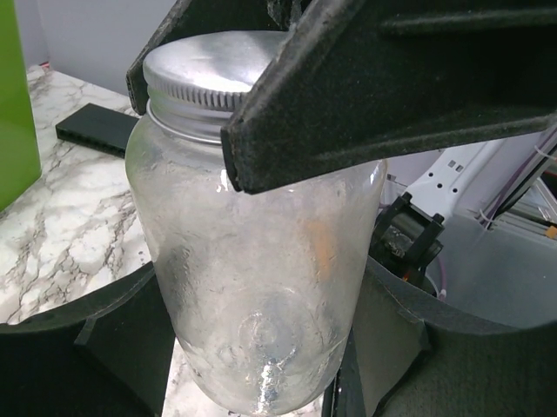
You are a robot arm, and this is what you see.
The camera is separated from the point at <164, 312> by 118 millimetres.
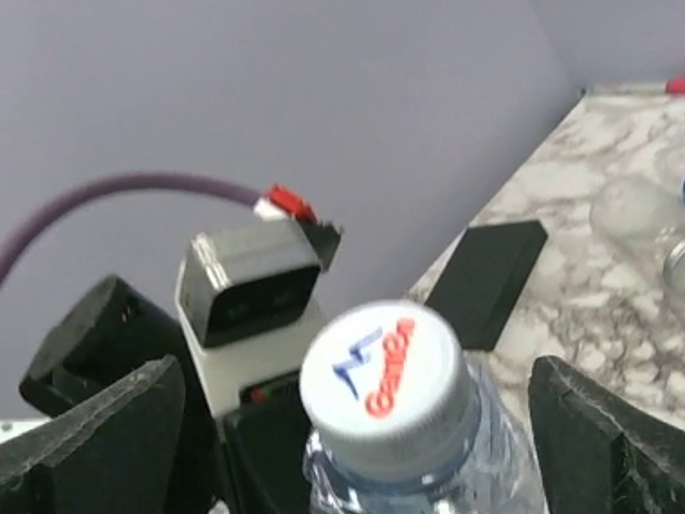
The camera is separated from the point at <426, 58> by 860 millimetres.
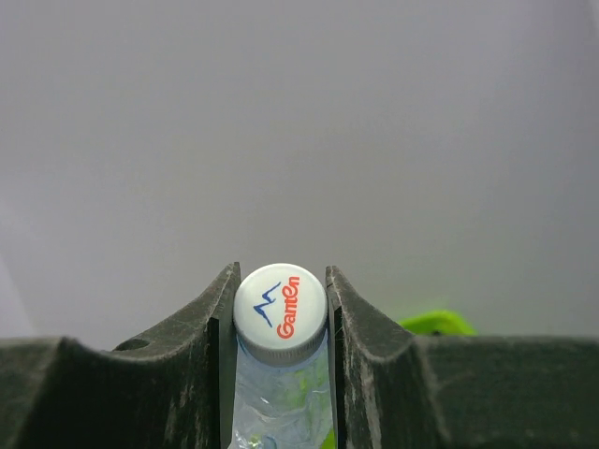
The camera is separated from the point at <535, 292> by 608 millimetres.
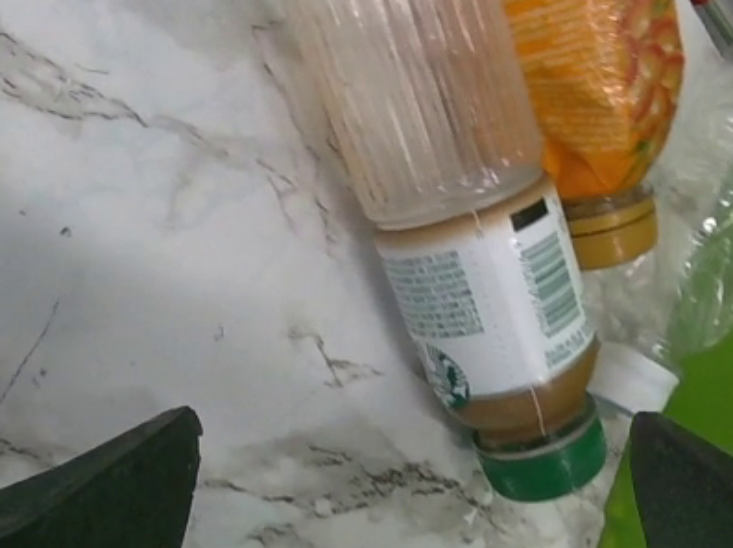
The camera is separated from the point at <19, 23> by 170 millimetres.
